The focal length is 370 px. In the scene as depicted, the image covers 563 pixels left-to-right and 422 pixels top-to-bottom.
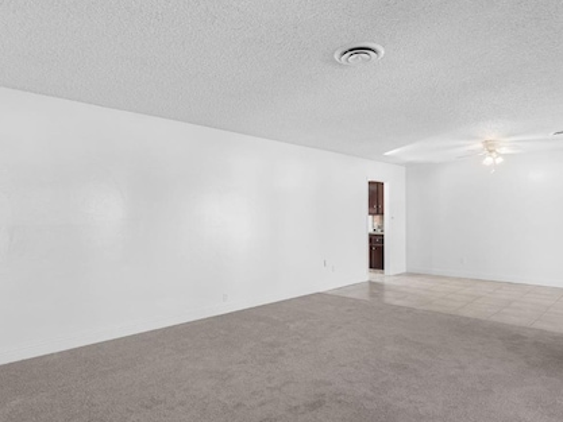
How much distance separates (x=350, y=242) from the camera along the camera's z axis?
7.75 metres

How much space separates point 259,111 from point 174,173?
1.45 metres

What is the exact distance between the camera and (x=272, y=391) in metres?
2.98

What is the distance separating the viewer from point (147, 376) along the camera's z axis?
132 inches

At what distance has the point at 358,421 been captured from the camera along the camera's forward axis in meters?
2.49

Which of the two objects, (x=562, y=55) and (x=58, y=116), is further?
(x=58, y=116)

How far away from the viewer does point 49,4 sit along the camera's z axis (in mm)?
2342

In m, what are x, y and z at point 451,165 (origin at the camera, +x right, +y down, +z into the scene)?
(4.00, -1.07, 8.53)

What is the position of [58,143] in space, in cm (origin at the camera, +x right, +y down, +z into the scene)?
(-239, -73, 414)

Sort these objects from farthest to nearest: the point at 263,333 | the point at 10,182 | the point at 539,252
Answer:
1. the point at 539,252
2. the point at 263,333
3. the point at 10,182

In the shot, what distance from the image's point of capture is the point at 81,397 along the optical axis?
9.82ft

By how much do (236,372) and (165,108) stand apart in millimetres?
3078

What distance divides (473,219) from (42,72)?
8.12 meters

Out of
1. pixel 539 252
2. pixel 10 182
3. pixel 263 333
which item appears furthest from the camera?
pixel 539 252

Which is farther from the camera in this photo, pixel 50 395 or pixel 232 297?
pixel 232 297

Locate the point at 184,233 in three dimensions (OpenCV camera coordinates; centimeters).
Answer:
(-131, 31, 512)

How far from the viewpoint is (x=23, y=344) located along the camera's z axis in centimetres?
385

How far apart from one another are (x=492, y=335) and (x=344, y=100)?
10.6ft

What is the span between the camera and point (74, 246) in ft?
13.8

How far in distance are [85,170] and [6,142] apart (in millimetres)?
748

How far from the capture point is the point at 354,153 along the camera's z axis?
292 inches

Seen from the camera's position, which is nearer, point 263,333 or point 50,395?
point 50,395

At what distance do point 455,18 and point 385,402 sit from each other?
2.73m
